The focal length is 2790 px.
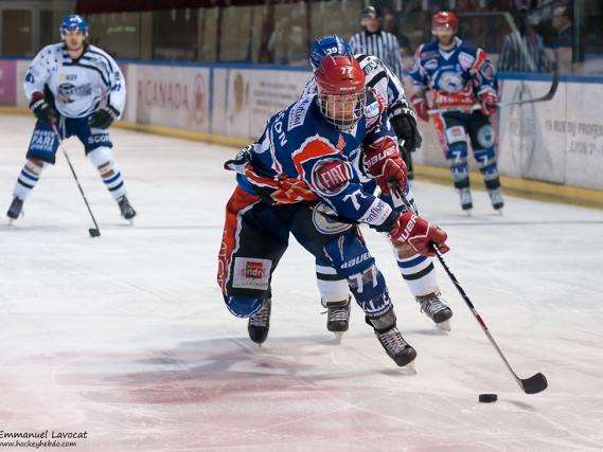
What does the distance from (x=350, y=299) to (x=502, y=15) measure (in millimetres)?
14146

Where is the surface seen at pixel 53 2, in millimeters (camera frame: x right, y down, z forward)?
(-4585, -4134, 51552)

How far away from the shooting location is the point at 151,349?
9940 mm

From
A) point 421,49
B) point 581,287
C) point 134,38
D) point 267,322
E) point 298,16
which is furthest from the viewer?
point 134,38

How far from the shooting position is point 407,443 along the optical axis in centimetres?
748

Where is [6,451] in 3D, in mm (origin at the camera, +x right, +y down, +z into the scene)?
(-760, 582, 7191)

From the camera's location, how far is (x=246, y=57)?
33159mm

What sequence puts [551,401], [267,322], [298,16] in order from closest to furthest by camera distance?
[551,401] → [267,322] → [298,16]

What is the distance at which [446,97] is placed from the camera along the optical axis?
1873 cm

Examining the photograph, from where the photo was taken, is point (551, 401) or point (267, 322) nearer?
point (551, 401)

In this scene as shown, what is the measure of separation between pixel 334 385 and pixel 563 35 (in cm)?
1380

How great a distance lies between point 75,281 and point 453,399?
461 centimetres

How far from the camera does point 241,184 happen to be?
9478 mm

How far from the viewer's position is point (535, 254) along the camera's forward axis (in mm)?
14784

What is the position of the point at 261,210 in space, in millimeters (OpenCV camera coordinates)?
(-136, -54, 9423)

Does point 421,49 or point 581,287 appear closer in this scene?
point 581,287

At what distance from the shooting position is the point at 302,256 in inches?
571

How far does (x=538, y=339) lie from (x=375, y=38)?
12471 millimetres

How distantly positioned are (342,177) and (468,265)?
224 inches

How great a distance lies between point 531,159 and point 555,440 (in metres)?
13.6

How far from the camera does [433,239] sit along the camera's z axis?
857 centimetres

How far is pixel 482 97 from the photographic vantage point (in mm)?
18448

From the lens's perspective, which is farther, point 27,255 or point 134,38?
point 134,38
